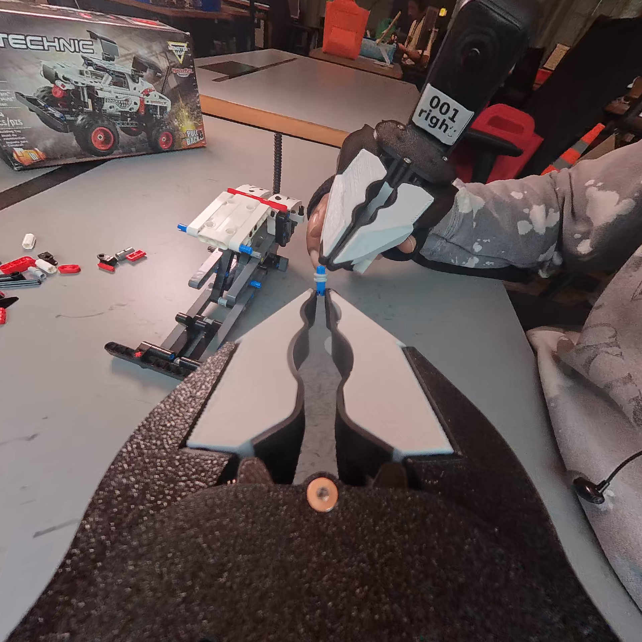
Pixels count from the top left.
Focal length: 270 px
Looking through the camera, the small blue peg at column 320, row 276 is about 14cm away.
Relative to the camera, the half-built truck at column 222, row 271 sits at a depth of 23cm.
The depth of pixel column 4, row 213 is 29cm.
